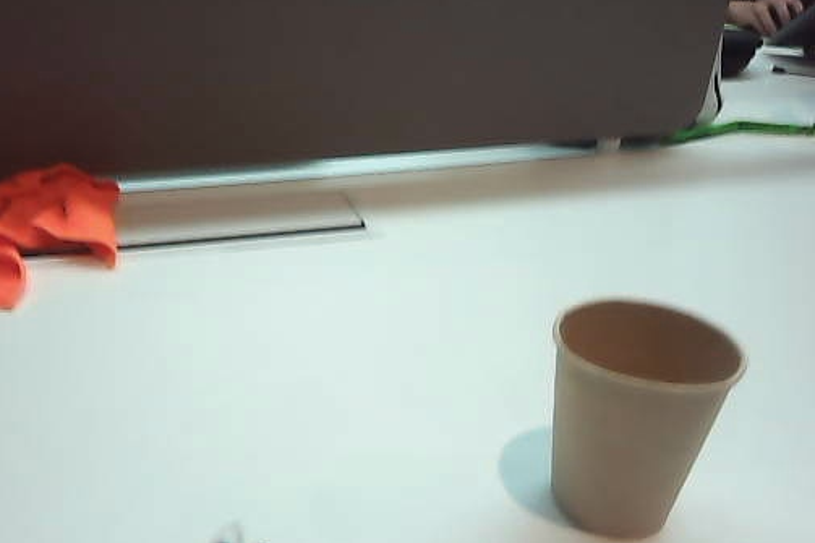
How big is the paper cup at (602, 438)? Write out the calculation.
Real size: about 10.9 cm
Edges: (563, 513), (671, 307)
Size in the image = sqrt((671 - 563)^2 + (513 - 307)^2) = 233 px
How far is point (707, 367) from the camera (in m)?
0.327
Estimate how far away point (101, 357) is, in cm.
47.3
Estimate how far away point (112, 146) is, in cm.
69.6
